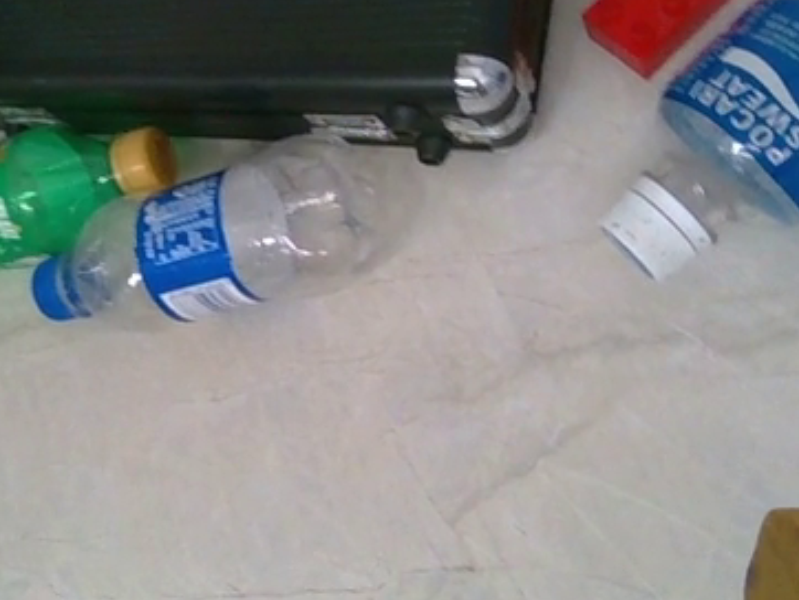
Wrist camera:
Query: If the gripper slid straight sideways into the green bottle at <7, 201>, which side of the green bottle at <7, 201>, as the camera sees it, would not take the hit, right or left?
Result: left
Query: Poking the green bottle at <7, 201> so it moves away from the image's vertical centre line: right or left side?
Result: right
